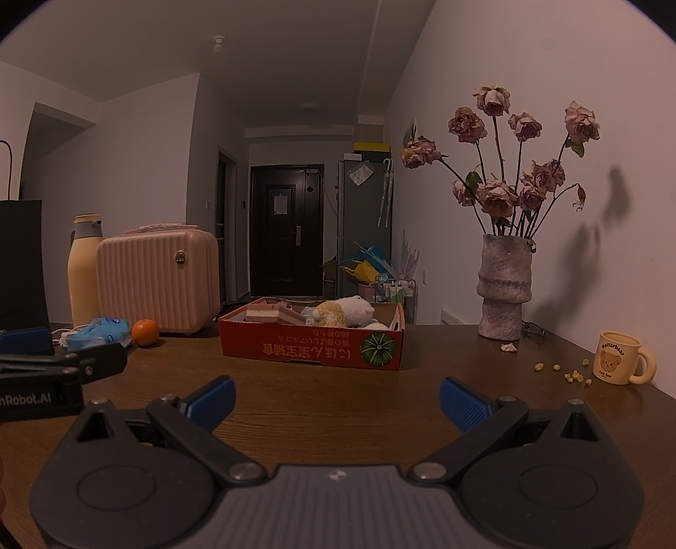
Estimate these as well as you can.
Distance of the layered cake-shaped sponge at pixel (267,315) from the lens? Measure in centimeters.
roughly 52 centimetres

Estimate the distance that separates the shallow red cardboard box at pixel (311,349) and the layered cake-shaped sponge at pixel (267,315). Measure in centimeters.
roughly 9 centimetres

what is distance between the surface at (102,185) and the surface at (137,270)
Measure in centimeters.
roughly 299 centimetres

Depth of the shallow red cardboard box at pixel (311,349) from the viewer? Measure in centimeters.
roughly 53 centimetres

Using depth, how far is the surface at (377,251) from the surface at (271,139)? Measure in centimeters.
roughly 298 centimetres

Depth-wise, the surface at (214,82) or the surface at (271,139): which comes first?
the surface at (214,82)

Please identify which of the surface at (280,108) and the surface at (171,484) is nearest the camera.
the surface at (171,484)

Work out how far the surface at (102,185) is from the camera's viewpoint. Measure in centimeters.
roughly 245 centimetres

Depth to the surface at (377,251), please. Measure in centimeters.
roughly 293 centimetres

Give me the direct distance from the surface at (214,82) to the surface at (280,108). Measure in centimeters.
roughly 114 centimetres

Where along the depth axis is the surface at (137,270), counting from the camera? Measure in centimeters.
roughly 61 centimetres

